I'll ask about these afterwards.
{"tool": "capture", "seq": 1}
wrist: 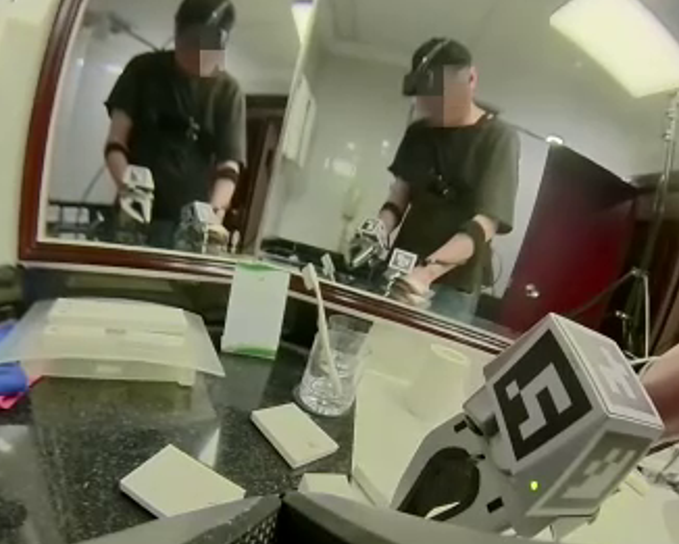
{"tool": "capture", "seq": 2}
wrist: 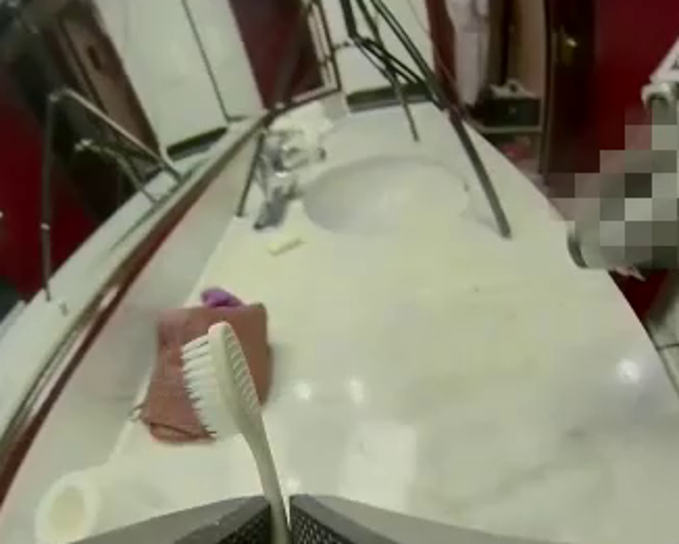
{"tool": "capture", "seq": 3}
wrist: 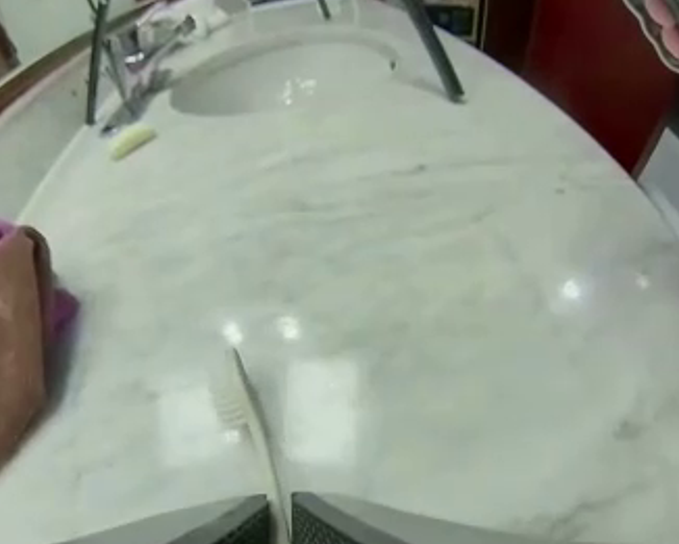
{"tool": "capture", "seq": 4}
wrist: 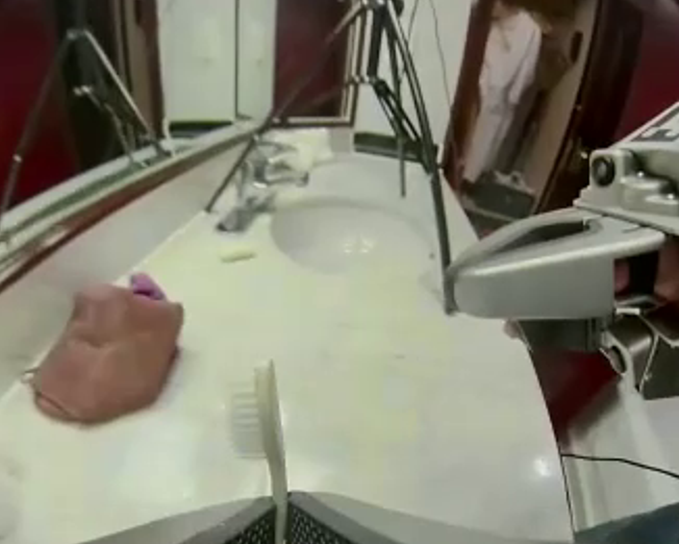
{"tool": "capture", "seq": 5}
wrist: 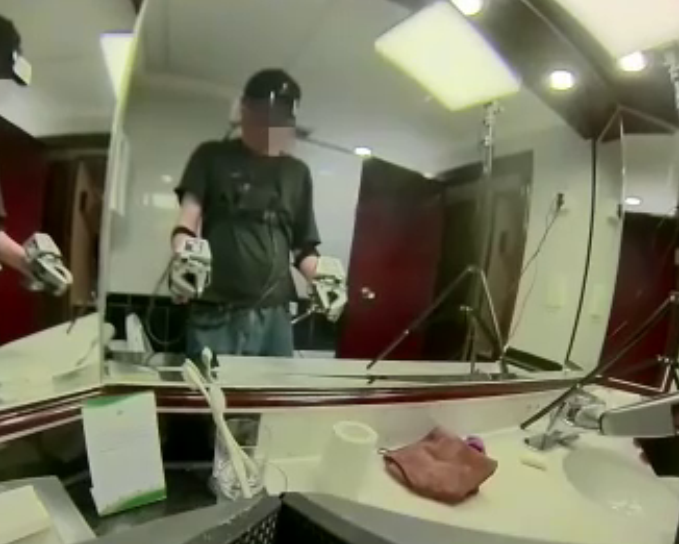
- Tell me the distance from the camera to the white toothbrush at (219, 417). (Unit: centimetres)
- About 31.8 cm
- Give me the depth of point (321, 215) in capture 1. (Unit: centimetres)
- About 197.2 cm
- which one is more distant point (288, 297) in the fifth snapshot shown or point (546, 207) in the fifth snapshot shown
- Point (546, 207) in the fifth snapshot shown
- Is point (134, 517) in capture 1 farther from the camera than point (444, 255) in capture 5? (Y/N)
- N
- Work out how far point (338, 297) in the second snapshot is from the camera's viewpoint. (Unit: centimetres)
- About 41.4 cm
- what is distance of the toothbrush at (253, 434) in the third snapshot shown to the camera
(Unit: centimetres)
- About 11.5 cm
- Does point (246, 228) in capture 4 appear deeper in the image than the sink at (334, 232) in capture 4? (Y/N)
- N
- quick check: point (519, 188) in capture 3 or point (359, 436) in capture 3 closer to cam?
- Point (359, 436) in capture 3
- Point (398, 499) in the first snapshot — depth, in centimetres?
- About 21.6 cm
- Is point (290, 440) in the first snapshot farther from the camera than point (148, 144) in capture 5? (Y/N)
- N
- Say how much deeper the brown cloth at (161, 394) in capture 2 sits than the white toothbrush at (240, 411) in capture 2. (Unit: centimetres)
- About 19.6 cm
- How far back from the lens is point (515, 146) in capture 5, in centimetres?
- About 181.7 cm
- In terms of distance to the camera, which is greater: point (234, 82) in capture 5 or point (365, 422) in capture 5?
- Point (234, 82) in capture 5
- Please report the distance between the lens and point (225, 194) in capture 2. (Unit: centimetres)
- About 64.1 cm
